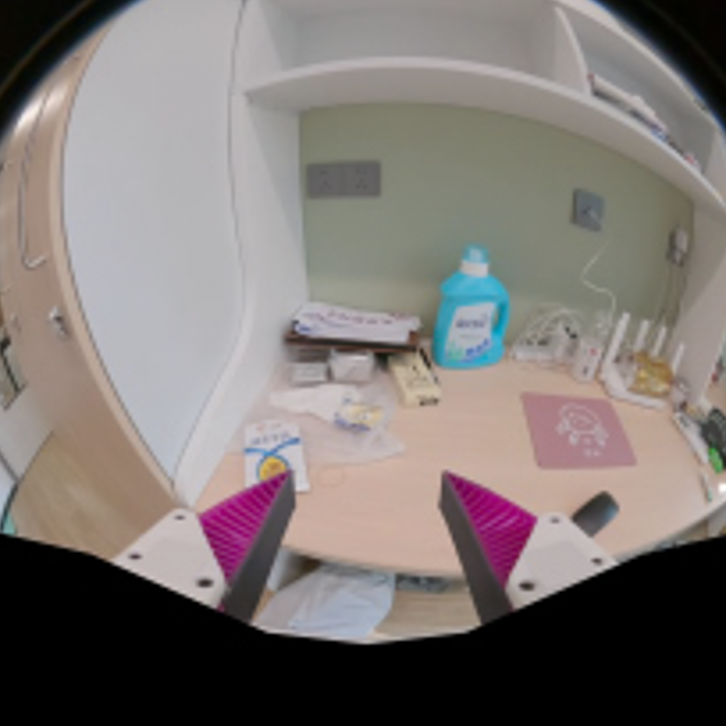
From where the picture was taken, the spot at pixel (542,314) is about 712 mm away.
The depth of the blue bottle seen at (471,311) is 621 mm.
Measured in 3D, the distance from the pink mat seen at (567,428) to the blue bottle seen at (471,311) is 321 mm.
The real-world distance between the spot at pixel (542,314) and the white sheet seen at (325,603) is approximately 964 mm.
